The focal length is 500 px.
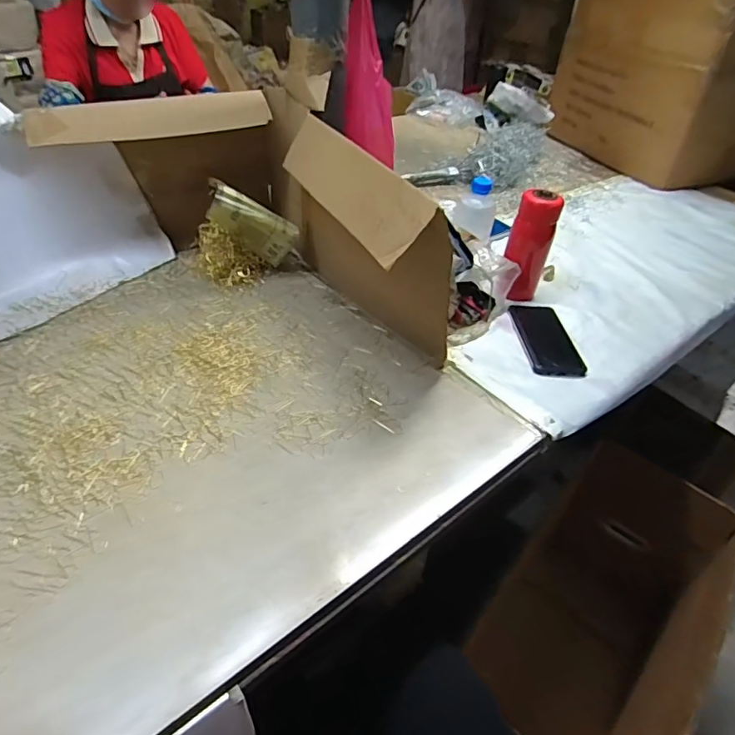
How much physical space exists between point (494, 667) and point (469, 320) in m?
1.091

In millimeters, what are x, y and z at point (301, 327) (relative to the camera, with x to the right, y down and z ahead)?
(-103, -63, 781)

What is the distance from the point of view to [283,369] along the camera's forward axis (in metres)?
0.699

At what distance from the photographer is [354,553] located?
494mm

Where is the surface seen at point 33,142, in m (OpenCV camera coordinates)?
(-0.487, -0.328, 0.721)

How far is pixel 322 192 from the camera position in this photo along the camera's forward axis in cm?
68.6

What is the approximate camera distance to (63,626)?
43.4 cm

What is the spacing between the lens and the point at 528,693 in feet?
4.423

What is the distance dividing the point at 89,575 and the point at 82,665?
79 mm

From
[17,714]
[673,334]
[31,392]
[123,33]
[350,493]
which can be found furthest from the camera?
[123,33]

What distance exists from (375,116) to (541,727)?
59.91 inches

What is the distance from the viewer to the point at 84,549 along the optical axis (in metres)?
0.487

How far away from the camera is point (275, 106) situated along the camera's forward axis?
87.5cm

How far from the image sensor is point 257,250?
875mm

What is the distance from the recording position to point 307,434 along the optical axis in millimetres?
612

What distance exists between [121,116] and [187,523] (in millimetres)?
651

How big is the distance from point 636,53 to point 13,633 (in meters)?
1.711

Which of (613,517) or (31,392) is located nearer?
(31,392)

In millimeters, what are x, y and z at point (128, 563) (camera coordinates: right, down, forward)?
(-230, 189, 481)

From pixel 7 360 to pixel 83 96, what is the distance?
1002 millimetres

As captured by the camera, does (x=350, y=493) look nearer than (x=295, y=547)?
No

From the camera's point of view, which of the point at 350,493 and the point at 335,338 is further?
the point at 335,338

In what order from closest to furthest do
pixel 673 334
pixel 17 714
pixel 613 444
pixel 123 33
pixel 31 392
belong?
pixel 17 714 < pixel 31 392 < pixel 673 334 < pixel 613 444 < pixel 123 33
